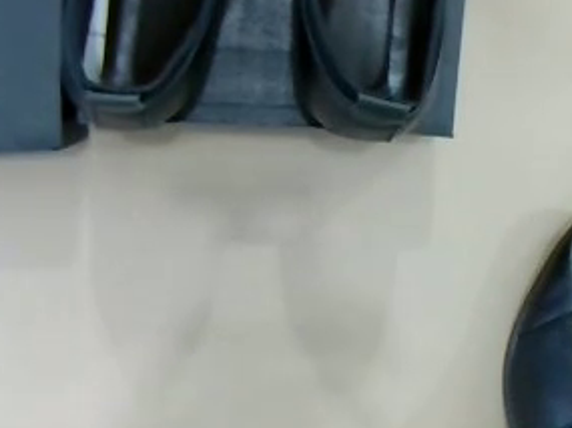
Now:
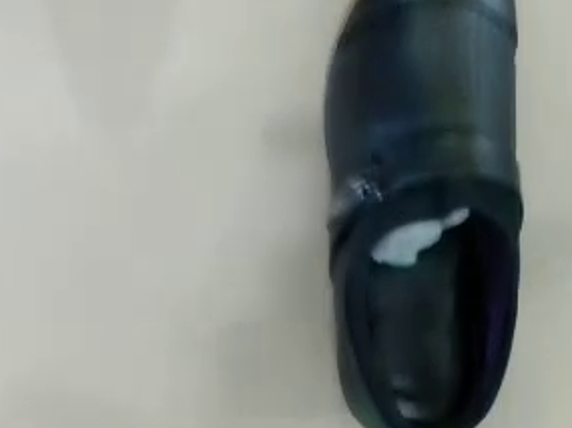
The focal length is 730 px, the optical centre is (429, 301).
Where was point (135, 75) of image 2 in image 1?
[358, 351]
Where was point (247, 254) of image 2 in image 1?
out of view
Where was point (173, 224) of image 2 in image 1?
out of view
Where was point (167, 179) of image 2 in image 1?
out of view
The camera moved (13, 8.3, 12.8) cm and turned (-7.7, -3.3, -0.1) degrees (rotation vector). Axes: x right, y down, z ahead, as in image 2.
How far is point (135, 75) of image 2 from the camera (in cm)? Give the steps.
Same point in image 1: (358, 351)
Lens distortion: too large to triangulate
Estimated depth ≈ 33.8 cm
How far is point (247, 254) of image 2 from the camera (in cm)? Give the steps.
Same point in image 1: out of view, so can't triangulate
Estimated depth ≈ 36.4 cm
